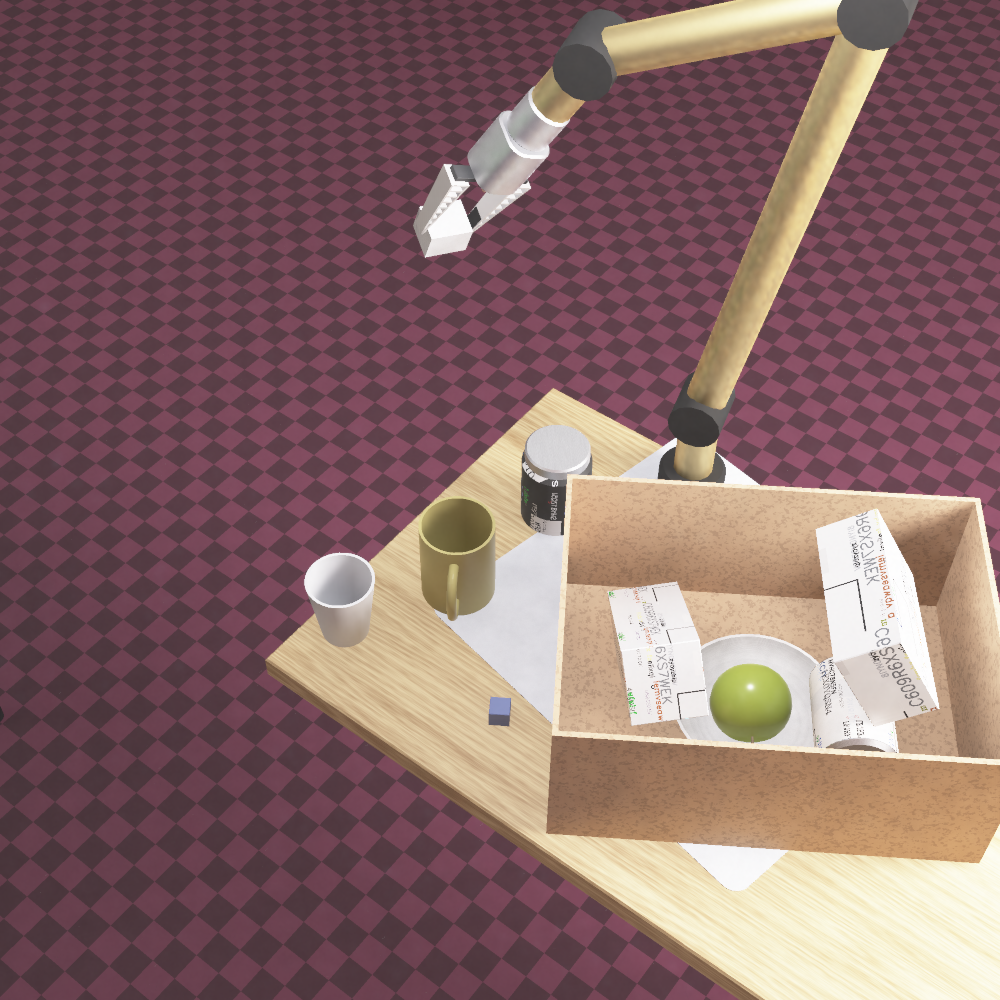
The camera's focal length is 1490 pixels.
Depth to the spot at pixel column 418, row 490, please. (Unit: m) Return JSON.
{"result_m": 2.7}
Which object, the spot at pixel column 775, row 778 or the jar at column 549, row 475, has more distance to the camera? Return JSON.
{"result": "jar at column 549, row 475"}
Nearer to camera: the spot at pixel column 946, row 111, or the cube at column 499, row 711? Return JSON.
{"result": "cube at column 499, row 711"}
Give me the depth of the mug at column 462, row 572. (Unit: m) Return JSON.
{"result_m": 1.5}
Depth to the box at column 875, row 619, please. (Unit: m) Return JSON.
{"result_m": 1.3}
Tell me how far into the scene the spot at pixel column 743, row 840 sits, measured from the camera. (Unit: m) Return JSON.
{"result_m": 1.4}
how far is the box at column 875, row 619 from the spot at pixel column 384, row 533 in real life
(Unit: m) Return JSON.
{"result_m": 1.4}
